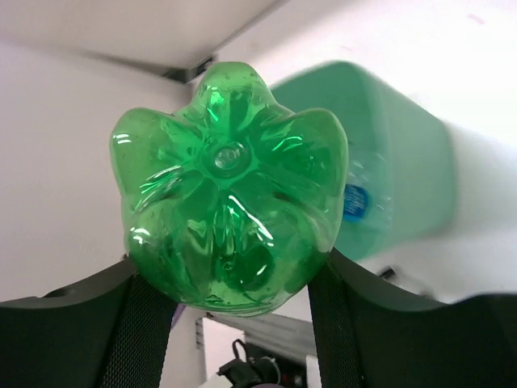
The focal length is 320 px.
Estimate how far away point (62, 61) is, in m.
0.76
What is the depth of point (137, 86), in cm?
89.4
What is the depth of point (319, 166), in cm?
9.8
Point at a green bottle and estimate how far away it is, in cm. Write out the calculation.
Location: (230, 181)
Edge pixels: (115, 127), (329, 249)
Size in the image = √((329 − 115)² + (249 − 127)²) = 246 px
Physical size ≈ 7.8 cm
Depth = focal length × physical size ÷ size in the image = 320 × 7.8 ÷ 246 = 10.1 cm
